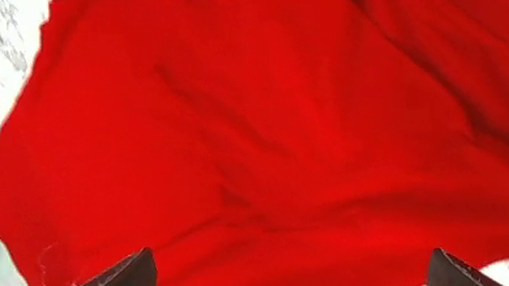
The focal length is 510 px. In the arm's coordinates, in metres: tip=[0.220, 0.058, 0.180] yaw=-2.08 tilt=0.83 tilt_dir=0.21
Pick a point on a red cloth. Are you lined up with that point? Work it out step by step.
Red cloth: at (282, 93)
Where the gripper would land, going straight down: (470, 161)
Gap right in the picture ≈ -0.125 m
Gap up in the picture ≈ 0.032 m
Picture right, in the arm's axes = (cos(yaw), sin(yaw)) = (cos(-2.08), sin(-2.08)) = (-0.487, -0.873)
Picture up, in the arm's axes = (-sin(yaw), cos(yaw)) = (0.873, -0.487)
Move = gap right × picture right + gap up × picture up = -0.125 × (-0.487, -0.873) + 0.032 × (0.873, -0.487) = (0.089, 0.094) m
Target = tip + move = (0.220, 0.058) + (0.089, 0.094) = (0.309, 0.152) m
Distance to move = √(0.089² + 0.094²) = 0.129 m
Lined up (within 0.02 m)? 0.129 ≥ 0.02, so no
